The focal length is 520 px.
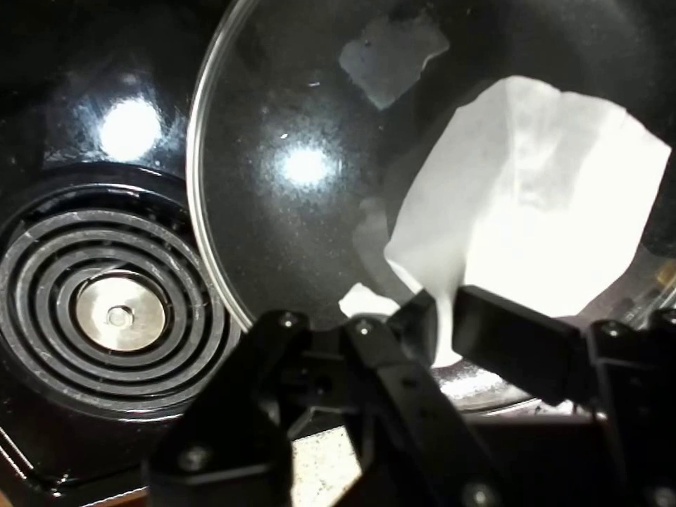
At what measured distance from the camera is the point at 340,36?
27.1 cm

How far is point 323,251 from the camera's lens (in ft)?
1.01

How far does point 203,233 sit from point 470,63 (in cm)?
17.3

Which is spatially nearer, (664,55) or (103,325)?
(664,55)

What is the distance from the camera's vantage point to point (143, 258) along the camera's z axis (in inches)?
12.62

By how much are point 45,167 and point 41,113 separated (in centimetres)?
3.0

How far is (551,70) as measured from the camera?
281mm

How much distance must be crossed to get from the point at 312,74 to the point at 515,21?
11.2 cm

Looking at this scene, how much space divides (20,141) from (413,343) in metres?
0.27

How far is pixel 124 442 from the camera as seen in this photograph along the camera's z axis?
0.39m

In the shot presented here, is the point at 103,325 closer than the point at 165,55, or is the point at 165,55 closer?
the point at 165,55

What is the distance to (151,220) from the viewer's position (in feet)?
1.02

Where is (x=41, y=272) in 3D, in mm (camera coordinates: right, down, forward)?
(-180, 12, 321)

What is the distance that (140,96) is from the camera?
0.29 meters

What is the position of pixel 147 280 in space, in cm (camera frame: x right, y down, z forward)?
(-11.9, 1.7, 32.9)

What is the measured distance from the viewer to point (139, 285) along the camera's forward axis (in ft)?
1.08

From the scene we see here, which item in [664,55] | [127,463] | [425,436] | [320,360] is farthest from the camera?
[127,463]
